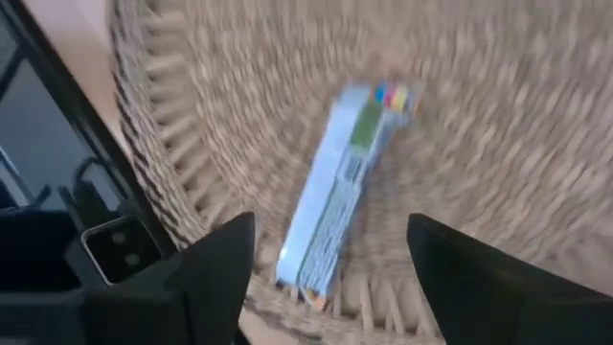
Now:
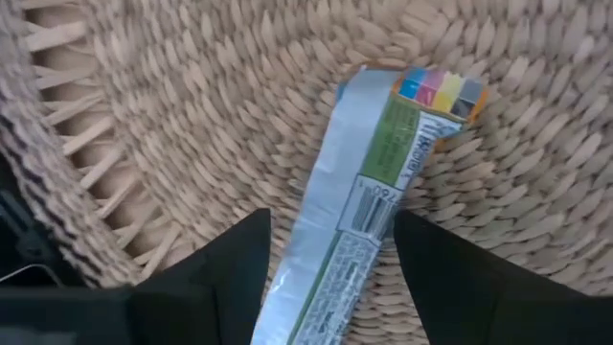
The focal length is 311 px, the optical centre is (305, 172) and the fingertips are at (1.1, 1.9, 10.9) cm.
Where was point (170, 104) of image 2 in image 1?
[234, 106]
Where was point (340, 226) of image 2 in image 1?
[337, 176]
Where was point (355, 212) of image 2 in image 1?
[346, 168]
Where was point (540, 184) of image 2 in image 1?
[462, 158]
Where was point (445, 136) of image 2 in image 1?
[400, 125]
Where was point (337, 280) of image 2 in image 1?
[335, 215]
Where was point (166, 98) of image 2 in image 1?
[232, 102]
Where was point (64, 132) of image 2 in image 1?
[163, 124]
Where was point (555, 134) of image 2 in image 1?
[469, 127]
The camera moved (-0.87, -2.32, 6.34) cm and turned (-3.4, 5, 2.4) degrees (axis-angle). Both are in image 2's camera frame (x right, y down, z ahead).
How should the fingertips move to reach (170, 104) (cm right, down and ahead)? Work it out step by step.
Same point in image 1: (234, 106)
Lens distortion: small
Corrected for the turn = (234, 106) rotated by (3.4, -5, -2.4) degrees = (200, 88)
Shift in x = 200 - 170 = 30 px
Pixels from centre = 200 - 305 = -105 px
Depth = (focal length * move right - pixels from centre * move ahead) / shift = (311 * (-0.87) - (-105) * 6.34) / 30 = (-270.57 - (-665.7)) / 30 = 395.13 / 30 = 13.2 cm
Right of the camera = (x - centre x) * depth / focal length = (170 - 305) * 13.2 / 311 = -5.7 cm
Down from the camera = (y - centre y) * depth / focal length = (104 - 172) * 13.2 / 311 = -2.9 cm
From the fingertips = (right, down, depth) - fingertips = (-5.7, -2.9, 13.2) - (1.1, 1.9, 10.9) = (-6.8, -4.8, 2.3) cm
Between the fingers? no
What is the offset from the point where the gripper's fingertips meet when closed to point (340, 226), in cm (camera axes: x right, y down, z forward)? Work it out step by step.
Same point in image 1: (337, 176)
Lens distortion: small
Corrected for the turn = (337, 176) rotated by (3.4, -5, -2.4) degrees = (310, 157)
Shift in y = 157 - 226 = -69 px
Pixels from centre = 157 - 172 = -15 px
Depth = (focal length * move down - pixels from centre * move ahead) / shift = (311 * (-2.32) - (-15) * 6.34) / (-69) = (-721.52 - (-95.1)) / (-69) = -626.42 / (-69) = 9.1 cm
Right of the camera = (x - centre x) * depth / focal length = (340 - 305) * 9.1 / 311 = 1.0 cm
Down from the camera = (y - centre y) * depth / focal length = (226 - 172) * 9.1 / 311 = 1.6 cm
From the fingertips = (right, down, depth) - fingertips = (1.0, 1.6, 9.1) - (1.1, 1.9, 10.9) = (-0.1, -0.3, -1.8) cm
Between the fingers? yes
